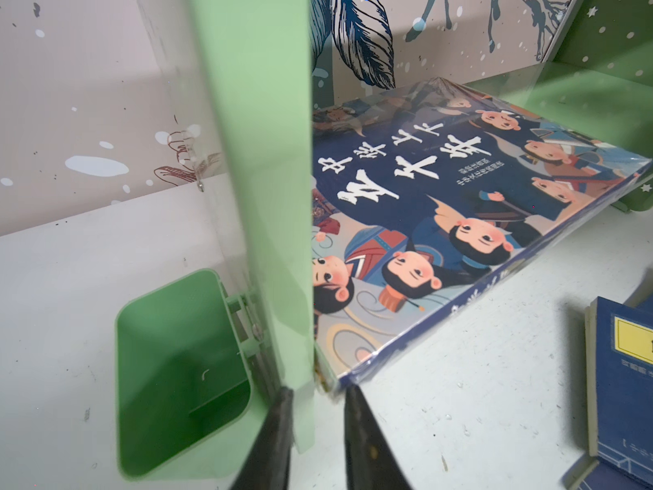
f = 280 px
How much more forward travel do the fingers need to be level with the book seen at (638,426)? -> approximately 2.1 inches
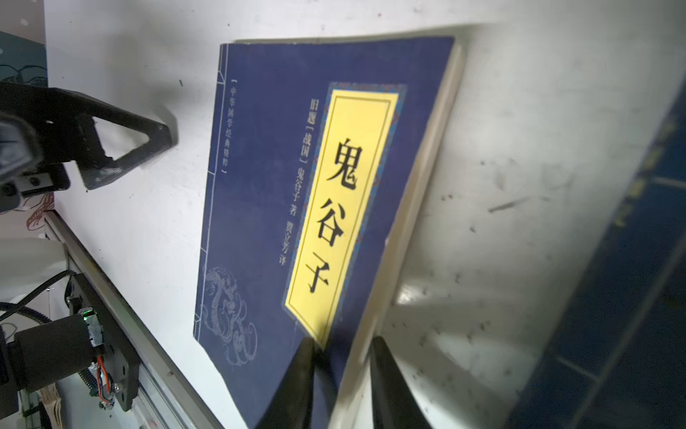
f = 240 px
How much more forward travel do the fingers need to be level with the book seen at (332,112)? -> approximately 1.6 inches
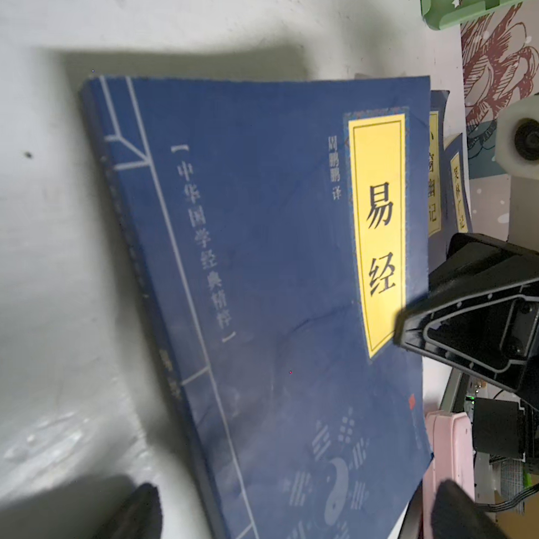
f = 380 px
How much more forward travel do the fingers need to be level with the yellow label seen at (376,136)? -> approximately 3.7 inches
